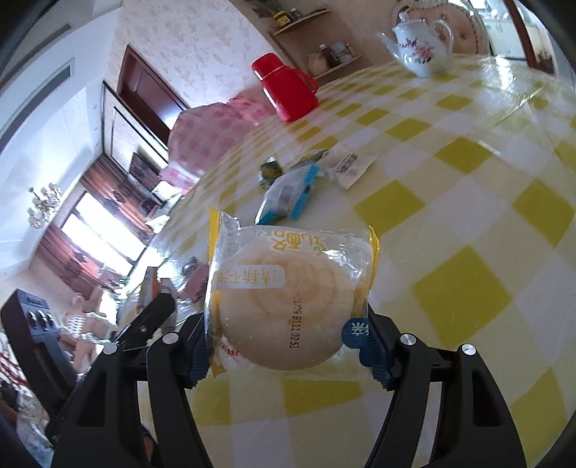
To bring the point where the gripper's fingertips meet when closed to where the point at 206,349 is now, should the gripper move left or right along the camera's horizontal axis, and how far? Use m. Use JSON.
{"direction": "left", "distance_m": 0.037}

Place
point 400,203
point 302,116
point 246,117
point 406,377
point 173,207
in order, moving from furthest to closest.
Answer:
point 173,207, point 246,117, point 302,116, point 400,203, point 406,377

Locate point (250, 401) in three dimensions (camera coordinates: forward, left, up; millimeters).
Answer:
(140, 31, -130)

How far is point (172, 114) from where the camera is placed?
180.0 cm

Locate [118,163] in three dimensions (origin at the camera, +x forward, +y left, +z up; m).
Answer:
(3.524, 3.668, 1.633)

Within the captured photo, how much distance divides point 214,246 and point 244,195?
1.073 feet

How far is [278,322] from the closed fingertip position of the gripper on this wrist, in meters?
0.041

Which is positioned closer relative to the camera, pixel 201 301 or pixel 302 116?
pixel 201 301

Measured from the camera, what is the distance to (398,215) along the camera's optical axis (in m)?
0.177

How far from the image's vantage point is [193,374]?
6.5 centimetres

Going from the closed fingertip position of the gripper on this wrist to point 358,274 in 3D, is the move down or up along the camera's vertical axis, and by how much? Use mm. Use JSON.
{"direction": "up", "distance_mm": 20}

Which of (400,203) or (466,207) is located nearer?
(466,207)

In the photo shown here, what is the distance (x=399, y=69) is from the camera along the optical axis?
0.458 meters

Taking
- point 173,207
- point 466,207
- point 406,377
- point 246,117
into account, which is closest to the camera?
point 406,377

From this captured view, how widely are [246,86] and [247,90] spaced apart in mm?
25

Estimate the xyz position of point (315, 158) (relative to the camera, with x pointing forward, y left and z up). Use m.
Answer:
(0.285, -0.036, 0.110)

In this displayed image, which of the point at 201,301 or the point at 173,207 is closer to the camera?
the point at 201,301

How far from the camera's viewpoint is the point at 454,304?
0.343ft

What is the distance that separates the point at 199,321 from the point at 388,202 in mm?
186

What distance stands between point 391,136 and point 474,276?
0.229 metres

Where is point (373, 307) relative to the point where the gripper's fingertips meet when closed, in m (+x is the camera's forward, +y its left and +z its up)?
(0.012, -0.058, -0.011)

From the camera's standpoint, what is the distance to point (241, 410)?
0.138m

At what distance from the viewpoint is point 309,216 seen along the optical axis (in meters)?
0.253

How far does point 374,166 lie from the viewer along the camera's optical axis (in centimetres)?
24.1

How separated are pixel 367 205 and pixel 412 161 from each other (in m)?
0.079

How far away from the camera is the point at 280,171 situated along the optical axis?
36.5 centimetres

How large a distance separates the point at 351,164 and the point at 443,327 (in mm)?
205
